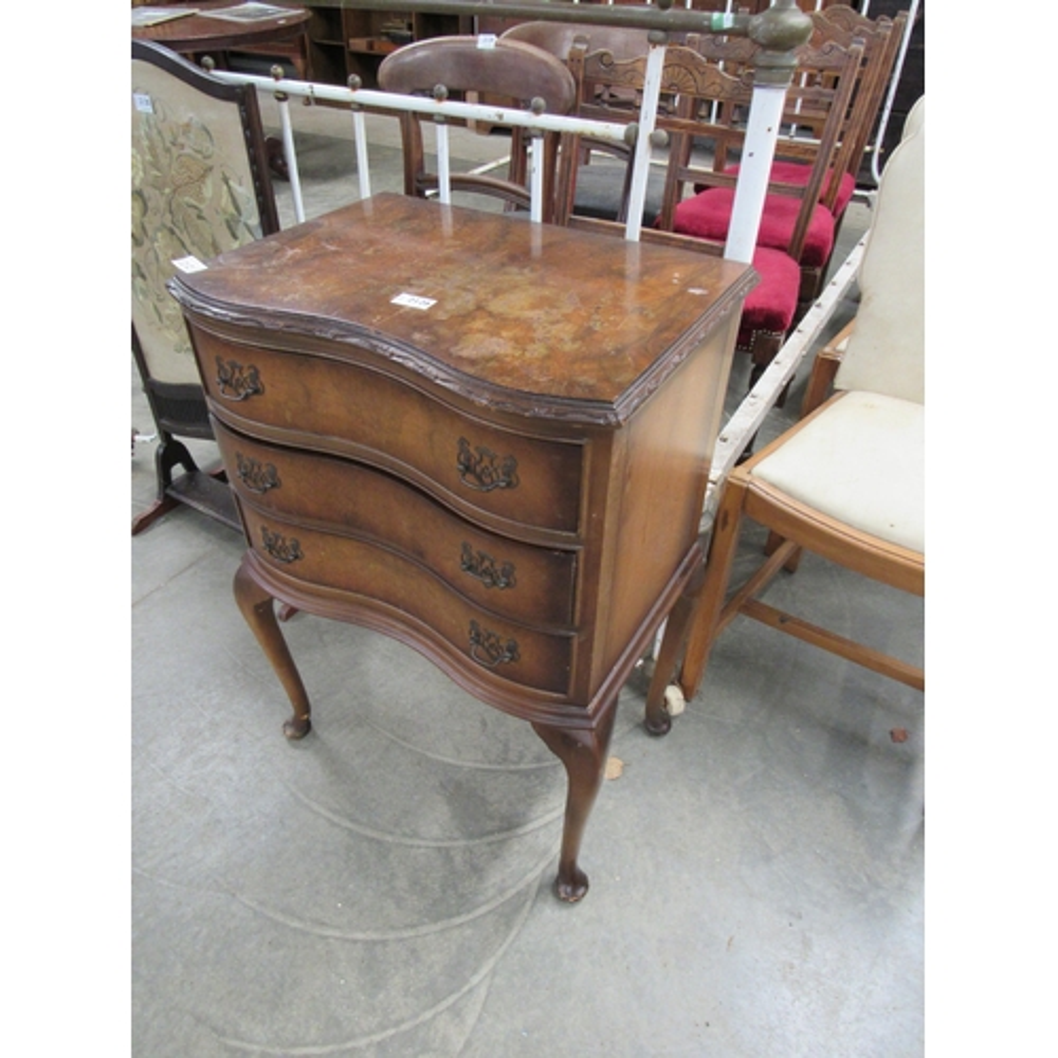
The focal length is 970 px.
Question: How far is the top drawer at (392,432) from me, looking through this camera? Reply in plain English.
Answer: Approximately 1.04m.

Question: Depth estimate for the surface at (246,322), please. Reply in plain English.
Answer: 1.04m, roughly.

Question: Is the distance from the camera to the surface at (891,413) smaller than the distance from the camera to the red seat cushion at (771,223)? Reply YES or NO.
Answer: YES.

